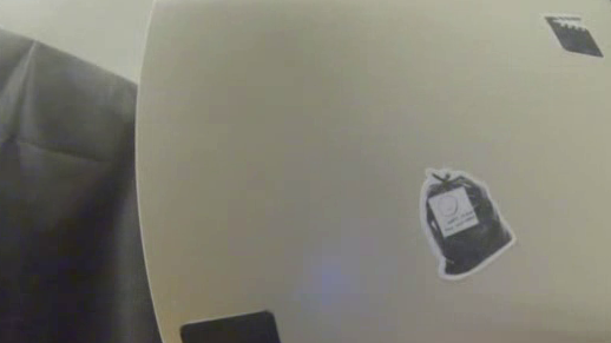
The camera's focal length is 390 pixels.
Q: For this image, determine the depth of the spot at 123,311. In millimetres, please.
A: 786 mm
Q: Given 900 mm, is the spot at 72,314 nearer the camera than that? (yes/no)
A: yes
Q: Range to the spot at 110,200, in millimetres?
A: 896 mm
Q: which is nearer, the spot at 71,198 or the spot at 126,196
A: the spot at 71,198
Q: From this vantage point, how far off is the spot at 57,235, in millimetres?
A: 712 mm
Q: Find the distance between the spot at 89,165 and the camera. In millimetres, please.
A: 861 mm
